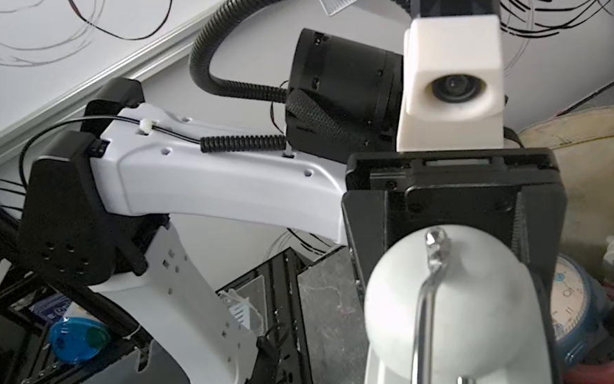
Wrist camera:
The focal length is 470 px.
**how far is pixel (83, 157) from pixel (562, 52) in real life
Give it in cm. Round it.**
74 centimetres

**Give me the depth of pixel (83, 157). Give it in cm. Round it.**
34 centimetres

**Who is nearer to the camera, pixel (446, 81) or pixel (255, 188)?**
pixel (446, 81)

**Next, the distance between pixel (255, 188) and pixel (299, 284). Give it in cm. Round it.**
51 centimetres

**Between pixel (299, 284) and pixel (205, 206), which is nearer the lens?**
pixel (205, 206)

